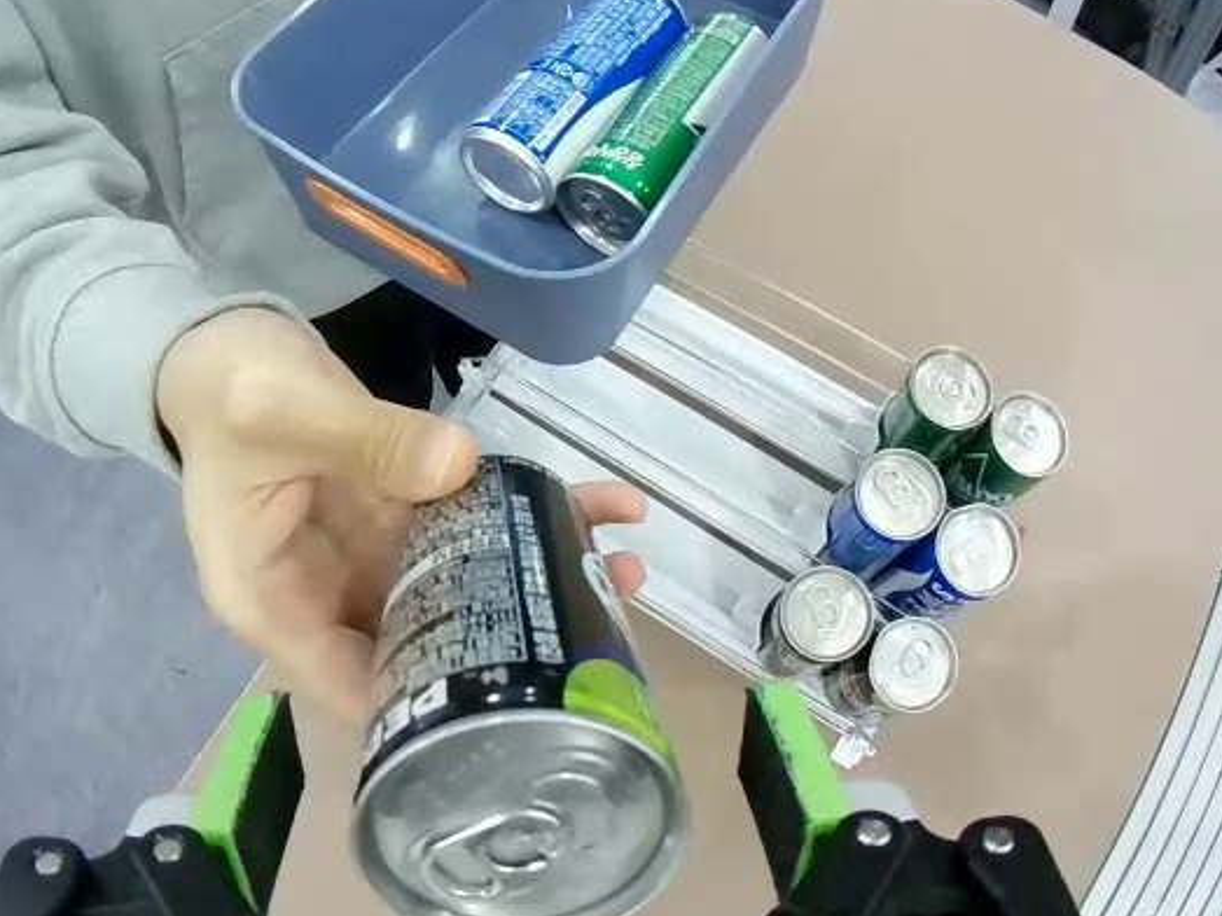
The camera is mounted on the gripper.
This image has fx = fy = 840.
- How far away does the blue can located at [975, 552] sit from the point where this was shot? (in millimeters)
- 406 mm
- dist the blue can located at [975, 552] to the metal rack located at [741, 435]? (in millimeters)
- 214 mm
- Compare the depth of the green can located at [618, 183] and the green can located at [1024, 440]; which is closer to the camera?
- the green can located at [618, 183]
